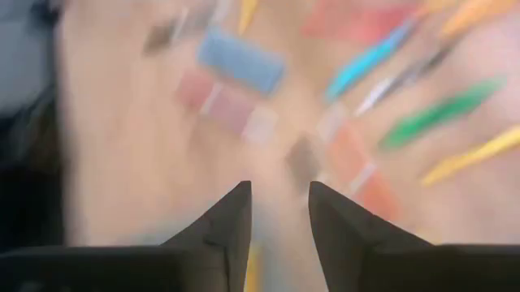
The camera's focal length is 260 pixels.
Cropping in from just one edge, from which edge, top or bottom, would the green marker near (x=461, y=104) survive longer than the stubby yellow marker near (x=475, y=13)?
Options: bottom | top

top

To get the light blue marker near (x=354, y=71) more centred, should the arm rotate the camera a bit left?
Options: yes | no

no

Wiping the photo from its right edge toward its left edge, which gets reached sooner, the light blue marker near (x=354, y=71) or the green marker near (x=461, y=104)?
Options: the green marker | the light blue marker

the green marker

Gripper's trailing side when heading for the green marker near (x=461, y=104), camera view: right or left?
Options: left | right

left

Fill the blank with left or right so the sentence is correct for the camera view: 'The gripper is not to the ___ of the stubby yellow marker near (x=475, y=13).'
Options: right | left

right

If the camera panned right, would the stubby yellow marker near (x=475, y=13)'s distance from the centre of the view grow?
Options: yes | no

no

